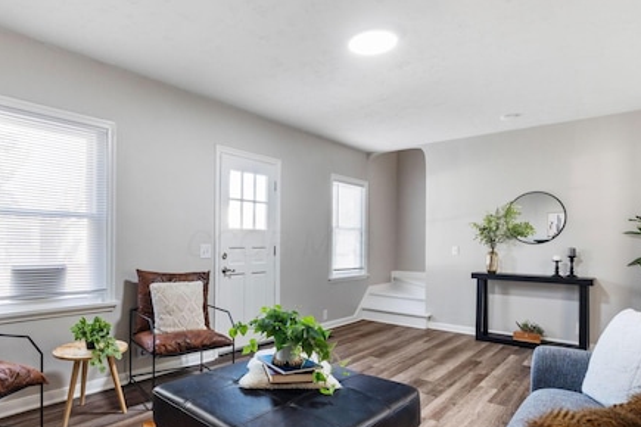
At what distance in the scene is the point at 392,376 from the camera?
3.65m

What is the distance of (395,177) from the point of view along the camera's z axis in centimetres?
742

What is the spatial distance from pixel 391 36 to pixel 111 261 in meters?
2.61

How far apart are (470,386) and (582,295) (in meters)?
1.99

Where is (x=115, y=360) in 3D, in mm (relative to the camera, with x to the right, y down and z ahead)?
(-1564, 1119, 2981)

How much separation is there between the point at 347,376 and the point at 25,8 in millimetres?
2785

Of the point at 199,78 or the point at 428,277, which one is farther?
the point at 428,277

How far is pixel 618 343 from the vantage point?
186 cm

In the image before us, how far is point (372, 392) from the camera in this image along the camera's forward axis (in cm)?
192

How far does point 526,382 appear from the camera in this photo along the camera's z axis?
360 centimetres

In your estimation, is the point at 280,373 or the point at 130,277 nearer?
the point at 280,373

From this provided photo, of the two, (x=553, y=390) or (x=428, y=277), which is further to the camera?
(x=428, y=277)

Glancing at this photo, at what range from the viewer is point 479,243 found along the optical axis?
5.48 metres

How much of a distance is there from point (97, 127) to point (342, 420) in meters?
2.76

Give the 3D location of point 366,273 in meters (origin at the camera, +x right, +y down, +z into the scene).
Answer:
(0.66, 0.91, 6.33)

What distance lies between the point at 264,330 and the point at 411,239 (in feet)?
18.6

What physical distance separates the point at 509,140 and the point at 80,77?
465cm

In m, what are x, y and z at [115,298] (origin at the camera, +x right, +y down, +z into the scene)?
(-1.62, 0.67, 3.13)

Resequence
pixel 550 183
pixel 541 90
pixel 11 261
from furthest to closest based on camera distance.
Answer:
pixel 550 183 → pixel 541 90 → pixel 11 261

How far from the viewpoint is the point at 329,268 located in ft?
18.2

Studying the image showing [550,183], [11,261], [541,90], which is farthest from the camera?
[550,183]

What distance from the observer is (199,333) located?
308cm

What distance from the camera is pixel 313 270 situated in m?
5.29
